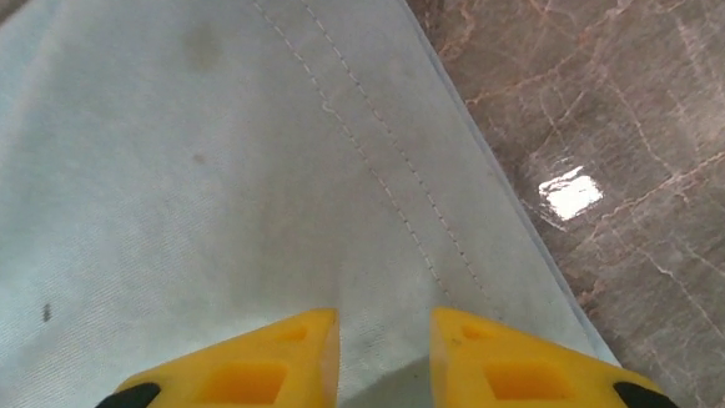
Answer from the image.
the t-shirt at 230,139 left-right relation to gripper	left
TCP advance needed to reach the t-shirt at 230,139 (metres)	0.02
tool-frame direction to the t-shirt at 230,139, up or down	up
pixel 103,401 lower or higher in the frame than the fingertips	lower
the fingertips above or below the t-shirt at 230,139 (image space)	below
